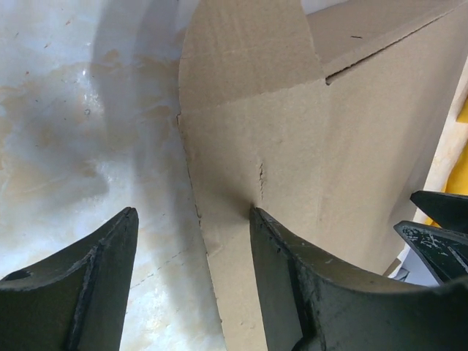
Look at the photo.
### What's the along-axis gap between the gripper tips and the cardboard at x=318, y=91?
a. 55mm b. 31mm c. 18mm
a. 55mm

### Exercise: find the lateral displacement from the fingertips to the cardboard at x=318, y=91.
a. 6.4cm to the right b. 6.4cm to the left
a. 6.4cm to the right

